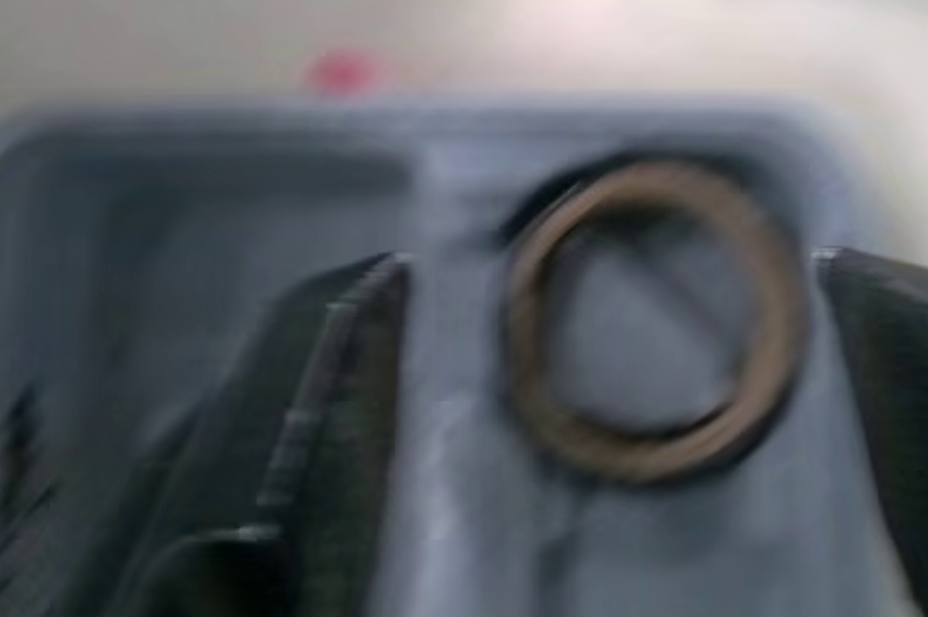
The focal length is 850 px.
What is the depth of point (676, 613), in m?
0.116
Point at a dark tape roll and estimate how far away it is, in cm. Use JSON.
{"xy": [611, 454], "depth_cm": 11.3}
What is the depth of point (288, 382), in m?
0.067
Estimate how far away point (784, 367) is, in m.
0.114
